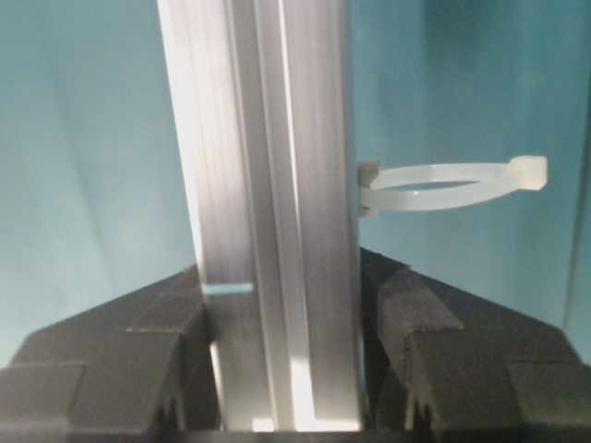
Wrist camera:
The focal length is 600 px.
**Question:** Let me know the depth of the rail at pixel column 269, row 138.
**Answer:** approx. 4.2 in

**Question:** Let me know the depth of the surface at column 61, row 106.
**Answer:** approx. 15.1 in

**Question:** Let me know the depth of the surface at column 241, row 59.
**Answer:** approx. 4.0 in

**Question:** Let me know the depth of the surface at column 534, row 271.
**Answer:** approx. 17.0 in

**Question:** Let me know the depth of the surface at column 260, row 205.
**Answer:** approx. 4.4 in

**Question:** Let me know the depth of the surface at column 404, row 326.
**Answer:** approx. 4.0 in

